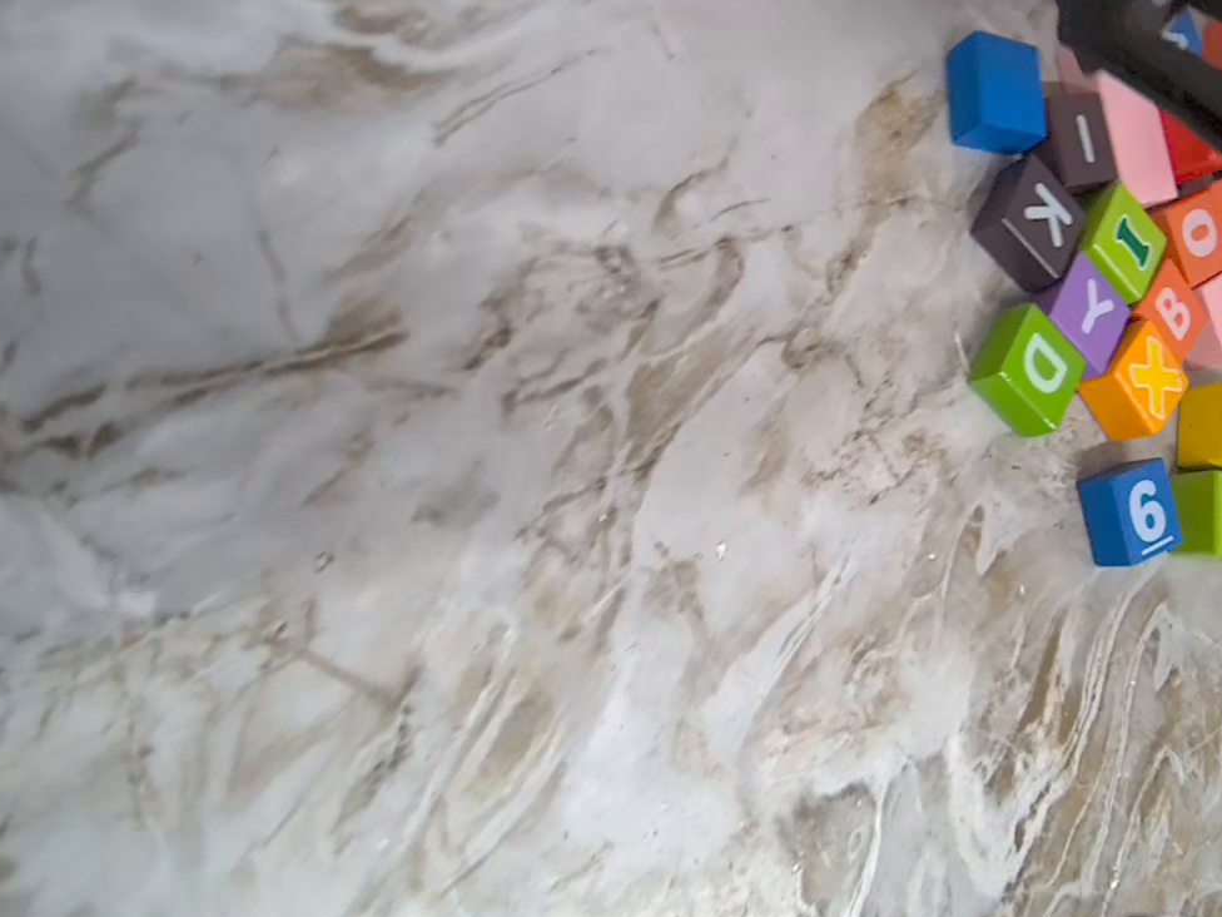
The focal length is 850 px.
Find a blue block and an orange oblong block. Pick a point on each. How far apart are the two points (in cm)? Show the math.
Blue block: at (997, 67), depth ≈ 27.3 cm
Orange oblong block: at (1131, 395), depth ≈ 28.7 cm
Difference across the image ≈ 11.0 cm
Depth difference = 28.7 - 27.3 = 1.4 cm
Total distance = √(difference across the image² + depth difference²) = √(11.0² + 1.4²) = 11.1 cm
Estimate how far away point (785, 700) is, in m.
0.241
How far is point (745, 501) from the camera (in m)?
0.240
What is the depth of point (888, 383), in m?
0.265
